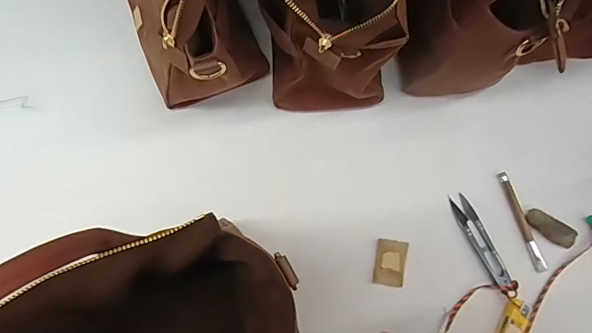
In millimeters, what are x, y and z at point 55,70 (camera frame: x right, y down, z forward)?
(-288, -115, 508)

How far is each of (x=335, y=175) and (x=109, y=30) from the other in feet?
1.08

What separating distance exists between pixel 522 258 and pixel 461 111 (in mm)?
184

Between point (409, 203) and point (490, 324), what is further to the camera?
point (409, 203)

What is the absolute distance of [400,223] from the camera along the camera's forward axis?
47.8 cm

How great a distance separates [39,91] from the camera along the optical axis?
496mm

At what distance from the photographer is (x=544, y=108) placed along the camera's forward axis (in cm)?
51.1

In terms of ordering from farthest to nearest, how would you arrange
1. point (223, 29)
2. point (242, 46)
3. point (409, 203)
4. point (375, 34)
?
point (409, 203) → point (242, 46) → point (223, 29) → point (375, 34)

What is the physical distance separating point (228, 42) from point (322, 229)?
226 mm

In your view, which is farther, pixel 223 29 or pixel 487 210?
pixel 487 210

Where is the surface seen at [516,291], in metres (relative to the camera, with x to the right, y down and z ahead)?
(0.227, 0.129, 0.436)

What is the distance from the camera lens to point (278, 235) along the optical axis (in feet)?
1.57

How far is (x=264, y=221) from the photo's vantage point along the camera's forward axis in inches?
19.22

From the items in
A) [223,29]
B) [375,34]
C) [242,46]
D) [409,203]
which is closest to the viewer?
[375,34]

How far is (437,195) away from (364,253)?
107 millimetres

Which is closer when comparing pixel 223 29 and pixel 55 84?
pixel 223 29

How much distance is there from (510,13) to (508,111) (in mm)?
170

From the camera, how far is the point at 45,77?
0.50m

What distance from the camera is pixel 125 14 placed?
20.77 inches

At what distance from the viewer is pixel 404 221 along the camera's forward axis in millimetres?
478

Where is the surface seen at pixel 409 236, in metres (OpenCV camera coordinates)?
(0.125, 0.077, 0.466)

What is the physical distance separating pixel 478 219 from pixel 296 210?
7.95 inches

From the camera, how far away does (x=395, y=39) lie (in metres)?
0.35
